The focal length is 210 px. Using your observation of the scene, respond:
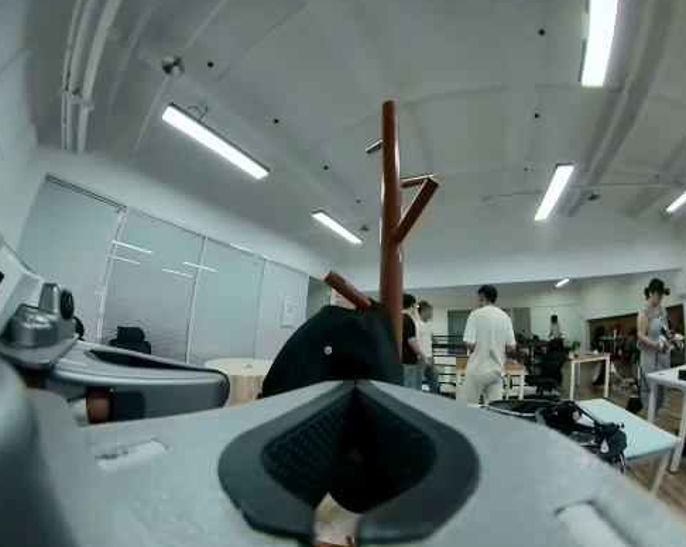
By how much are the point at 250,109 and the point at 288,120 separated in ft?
1.602

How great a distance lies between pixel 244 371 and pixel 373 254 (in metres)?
3.706

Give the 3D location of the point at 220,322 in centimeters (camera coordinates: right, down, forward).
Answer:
(-178.0, 70.6, 285.9)

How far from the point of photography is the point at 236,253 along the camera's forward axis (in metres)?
3.163

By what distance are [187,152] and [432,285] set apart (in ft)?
15.417

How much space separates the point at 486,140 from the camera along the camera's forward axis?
2.171 metres

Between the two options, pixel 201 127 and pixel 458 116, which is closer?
pixel 201 127

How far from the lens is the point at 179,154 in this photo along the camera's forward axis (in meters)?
2.224

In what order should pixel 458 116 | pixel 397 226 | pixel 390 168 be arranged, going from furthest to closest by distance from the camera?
pixel 458 116, pixel 390 168, pixel 397 226

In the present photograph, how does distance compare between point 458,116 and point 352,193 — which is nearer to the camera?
point 458,116

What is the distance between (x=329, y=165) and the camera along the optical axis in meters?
3.104

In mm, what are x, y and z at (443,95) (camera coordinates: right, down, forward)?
(1066, -1943, 1756)

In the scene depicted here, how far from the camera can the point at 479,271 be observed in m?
3.697

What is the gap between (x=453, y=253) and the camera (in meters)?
4.022

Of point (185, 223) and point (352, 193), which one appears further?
point (352, 193)

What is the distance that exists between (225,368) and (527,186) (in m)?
5.095

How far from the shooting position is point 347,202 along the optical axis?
12.879 ft

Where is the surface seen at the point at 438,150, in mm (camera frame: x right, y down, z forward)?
(1298, -1714, 2533)

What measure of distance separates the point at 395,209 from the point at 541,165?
376.1 centimetres

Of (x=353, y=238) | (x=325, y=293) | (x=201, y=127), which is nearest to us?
(x=201, y=127)

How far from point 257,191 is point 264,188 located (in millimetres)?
128

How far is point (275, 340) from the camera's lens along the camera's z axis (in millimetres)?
3647

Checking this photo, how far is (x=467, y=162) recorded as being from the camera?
2624 millimetres
